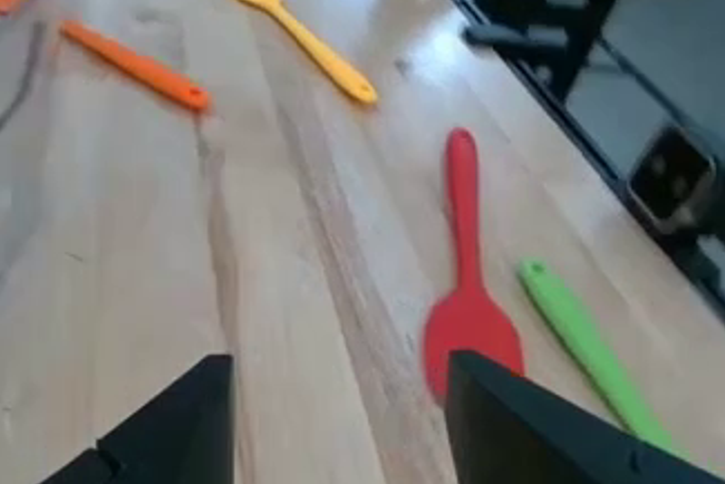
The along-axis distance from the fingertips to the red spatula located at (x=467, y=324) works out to 0.154 meters.
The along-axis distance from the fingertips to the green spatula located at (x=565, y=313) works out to 0.169 meters.
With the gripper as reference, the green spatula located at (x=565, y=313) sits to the right.
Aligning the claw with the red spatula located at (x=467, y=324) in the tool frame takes 0.066 meters right and 0.065 meters down.
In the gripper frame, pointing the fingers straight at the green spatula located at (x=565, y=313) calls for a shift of 0.110 meters right and 0.068 meters down.
